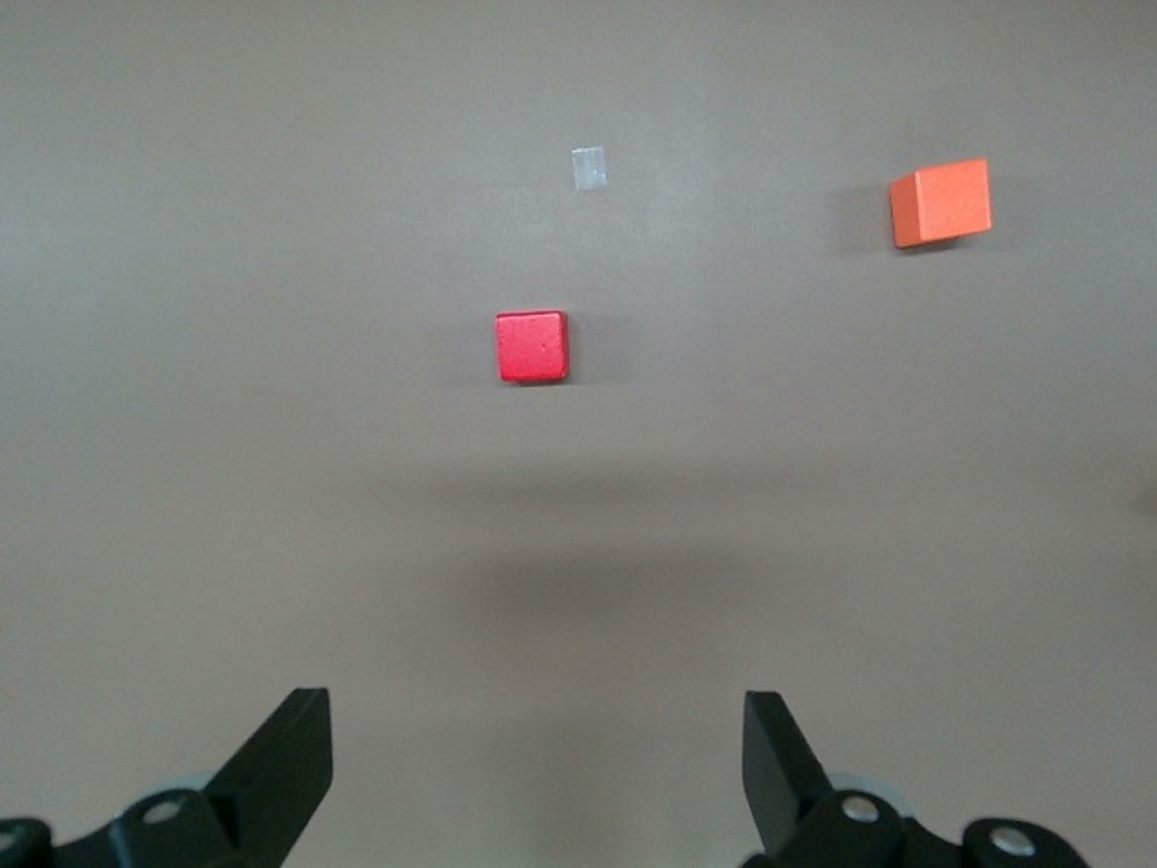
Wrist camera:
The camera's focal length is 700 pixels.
Operator: In the camera image, which way should you move to go from the orange cube located at (942, 203) toward the red block located at (532, 335), right or left?
Robot: left
Operator: Hauling the red block located at (532, 335) over to the orange cube located at (942, 203), which side of the red block located at (532, 335) is the trailing side, left or right?
Robot: left
